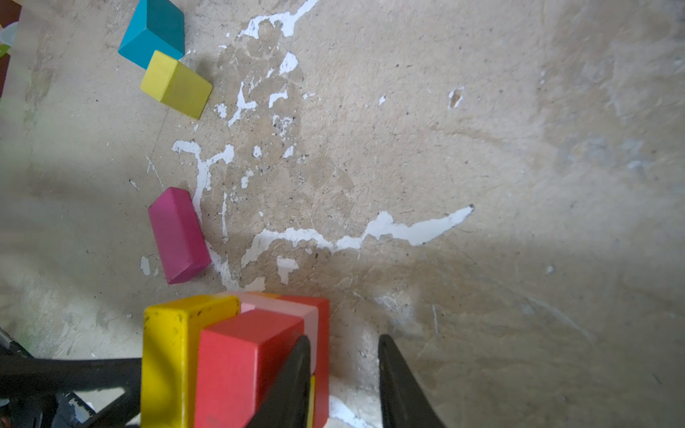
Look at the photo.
Query: Between the marked yellow cube at pixel (172, 83) and the image centre, which has the smaller pixel x-coordinate, the object or the centre?
Result: the object
Query: If the gripper moved a little to the right in this view, would it get closer to the marked yellow cube at pixel (172, 83)?
Result: no
Query: When handing tools across in bottom-to-top image order, which of the marked yellow cube at pixel (172, 83) or the magenta brick at pixel (184, 254) passes over last?
Result: the marked yellow cube
Query: Hand placement for shoving the magenta brick at pixel (184, 254) toward the gripper: right or left side of it, from the camera's view?
Result: left
